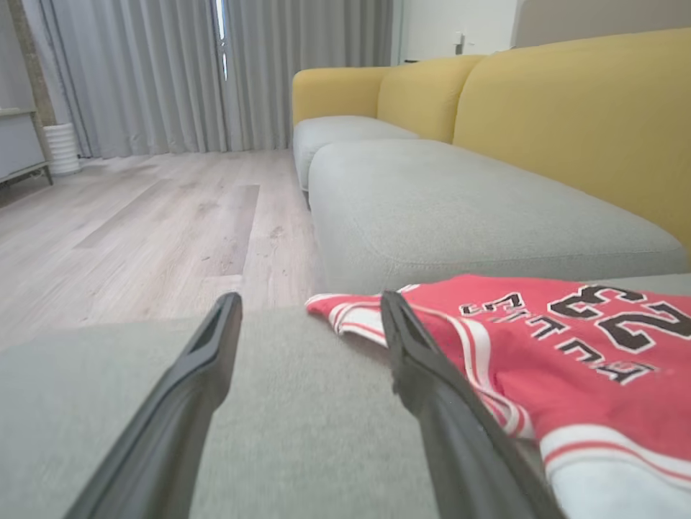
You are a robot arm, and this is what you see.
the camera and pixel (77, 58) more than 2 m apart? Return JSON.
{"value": true}
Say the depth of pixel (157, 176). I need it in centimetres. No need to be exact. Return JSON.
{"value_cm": 240}
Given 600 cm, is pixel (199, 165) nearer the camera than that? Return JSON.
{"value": true}
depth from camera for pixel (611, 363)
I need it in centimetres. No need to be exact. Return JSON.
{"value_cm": 26}
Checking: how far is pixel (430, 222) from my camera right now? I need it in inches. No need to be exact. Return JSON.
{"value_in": 24}
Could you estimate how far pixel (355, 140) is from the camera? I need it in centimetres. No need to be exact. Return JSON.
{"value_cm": 148}
